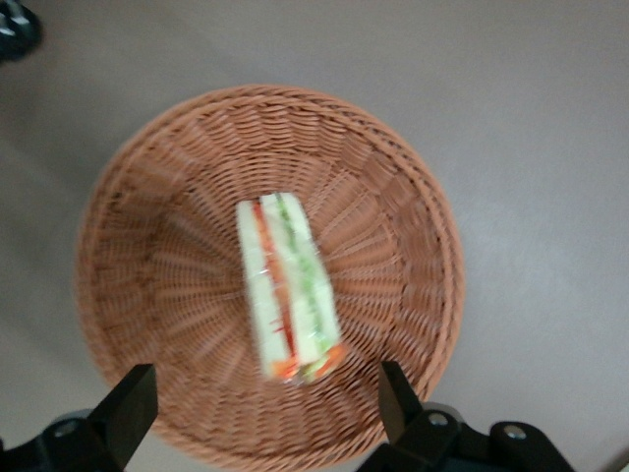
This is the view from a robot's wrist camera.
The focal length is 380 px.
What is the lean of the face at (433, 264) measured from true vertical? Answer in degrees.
31
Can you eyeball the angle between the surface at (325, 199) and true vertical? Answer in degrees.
89
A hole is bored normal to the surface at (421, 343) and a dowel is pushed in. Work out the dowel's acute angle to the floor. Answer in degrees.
30
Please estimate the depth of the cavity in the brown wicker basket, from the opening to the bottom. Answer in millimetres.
45
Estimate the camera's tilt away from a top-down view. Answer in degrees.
6
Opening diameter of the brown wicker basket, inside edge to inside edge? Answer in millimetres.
272
